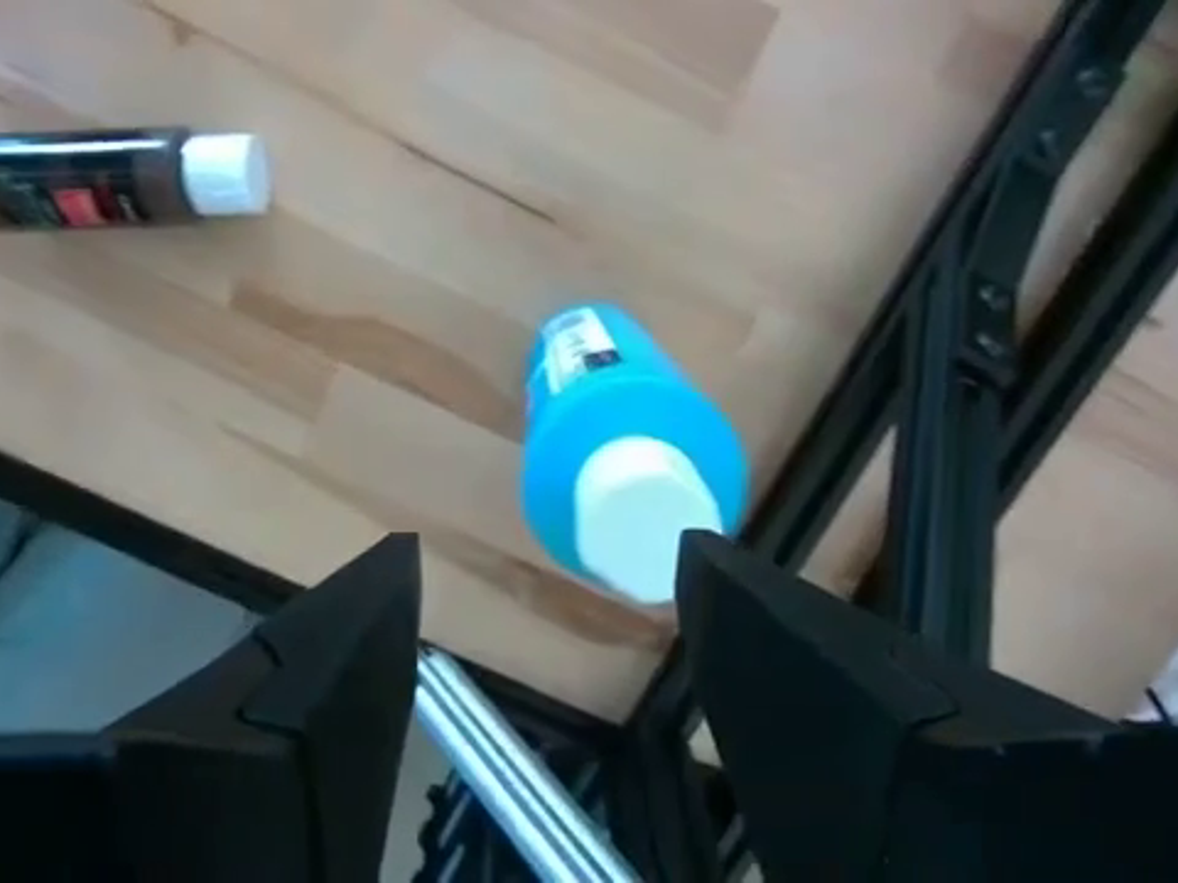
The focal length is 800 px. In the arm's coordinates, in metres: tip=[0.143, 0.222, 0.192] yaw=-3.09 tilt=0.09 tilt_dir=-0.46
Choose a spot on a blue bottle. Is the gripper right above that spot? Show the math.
Blue bottle: pixel (634, 457)
Where the gripper would land: (566, 421)
Error right in the picture ≈ 0.014 m
Error up in the picture ≈ -0.003 m
Picture right, in the arm's axes = (cos(yaw), sin(yaw)) = (cos(-3.09), sin(-3.09)) = (-0.999, -0.052)
Picture up, in the arm's axes = (-sin(yaw), cos(yaw)) = (0.052, -0.999)
Move = error right × picture right + error up × picture up = 0.014 × (-0.999, -0.052) + (-0.003) × (0.052, -0.999) = (-0.014, 0.002) m
Goal = tip + move = (0.143, 0.222) + (-0.014, 0.002) = (0.129, 0.224) m
Length of the move = √((-0.014)² + 0.002²) = 0.014 m
Lined up (within 0.02 m)? 0.014 < 0.02, so yes
